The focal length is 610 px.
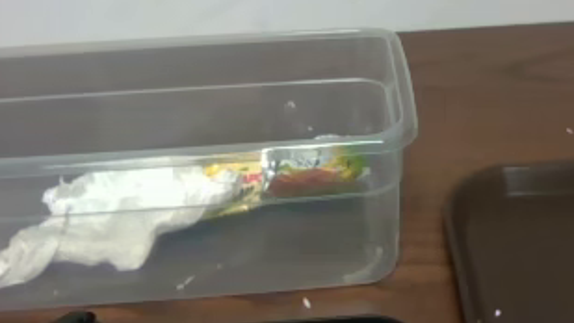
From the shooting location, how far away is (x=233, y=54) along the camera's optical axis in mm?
386

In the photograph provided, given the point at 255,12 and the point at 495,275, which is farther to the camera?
the point at 255,12

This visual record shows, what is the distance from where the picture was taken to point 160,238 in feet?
1.008

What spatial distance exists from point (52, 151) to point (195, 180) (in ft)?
0.630

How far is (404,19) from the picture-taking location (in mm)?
601

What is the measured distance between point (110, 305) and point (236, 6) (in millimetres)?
353

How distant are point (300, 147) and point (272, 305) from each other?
101 mm

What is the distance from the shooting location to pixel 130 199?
29.0 centimetres

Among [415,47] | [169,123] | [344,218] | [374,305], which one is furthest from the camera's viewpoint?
[415,47]

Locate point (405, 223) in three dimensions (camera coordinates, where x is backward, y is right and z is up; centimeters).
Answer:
(-36.5, 7.3, -3.8)

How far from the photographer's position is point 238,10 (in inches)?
23.97

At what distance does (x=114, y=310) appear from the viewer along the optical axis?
0.339 meters

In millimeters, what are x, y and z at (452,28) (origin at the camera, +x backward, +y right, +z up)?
(-603, 171, 138)

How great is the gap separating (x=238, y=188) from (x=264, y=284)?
71 millimetres

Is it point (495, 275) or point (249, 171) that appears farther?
point (495, 275)

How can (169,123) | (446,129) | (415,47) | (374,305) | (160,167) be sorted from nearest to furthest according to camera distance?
(160,167), (374,305), (169,123), (446,129), (415,47)

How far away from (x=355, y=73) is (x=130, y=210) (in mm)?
161

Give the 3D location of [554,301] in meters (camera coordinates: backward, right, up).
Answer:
(-0.297, 0.137, -0.073)

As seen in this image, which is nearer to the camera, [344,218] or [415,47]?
[344,218]

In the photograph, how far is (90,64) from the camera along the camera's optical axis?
401mm

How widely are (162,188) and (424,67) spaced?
32.7 centimetres

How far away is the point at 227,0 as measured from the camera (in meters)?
0.604

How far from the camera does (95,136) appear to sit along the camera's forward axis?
42.6 centimetres
